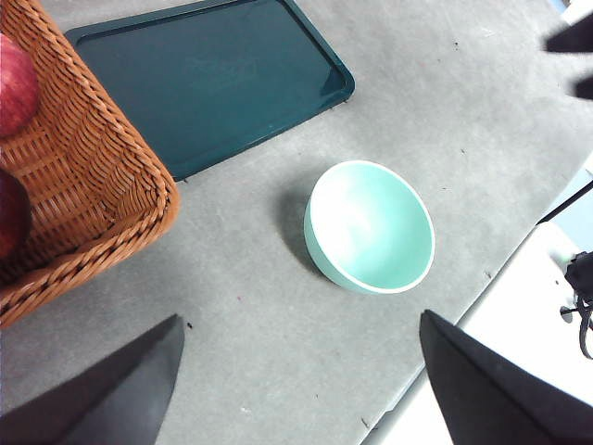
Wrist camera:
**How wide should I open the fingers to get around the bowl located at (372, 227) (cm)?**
11.9 cm

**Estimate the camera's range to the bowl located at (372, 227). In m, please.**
0.423 m

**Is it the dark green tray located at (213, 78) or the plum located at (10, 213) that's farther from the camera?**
The dark green tray

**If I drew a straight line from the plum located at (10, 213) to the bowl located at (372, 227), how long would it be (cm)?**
29.8 cm

